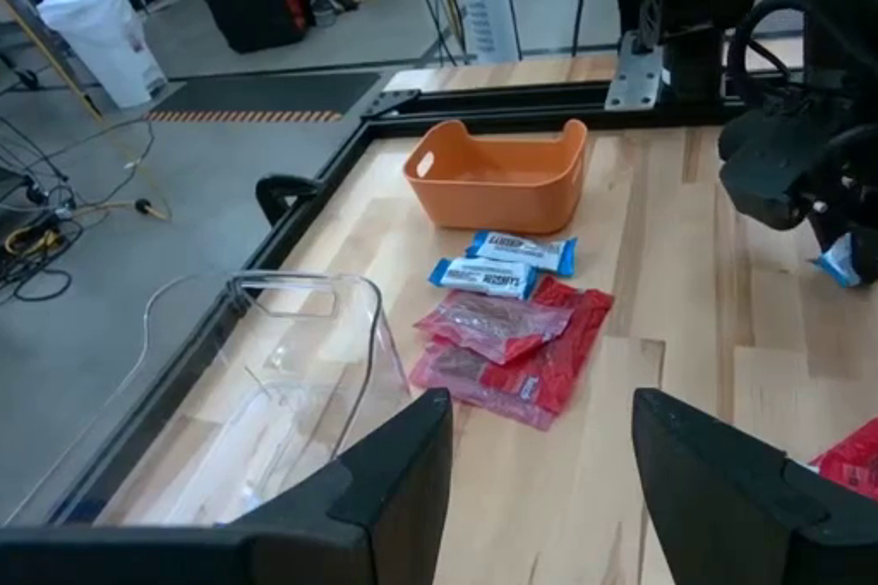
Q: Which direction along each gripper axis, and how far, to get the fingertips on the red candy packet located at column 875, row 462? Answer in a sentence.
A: You'd move 19.3 cm right, 11.9 cm down and 15.3 cm forward.
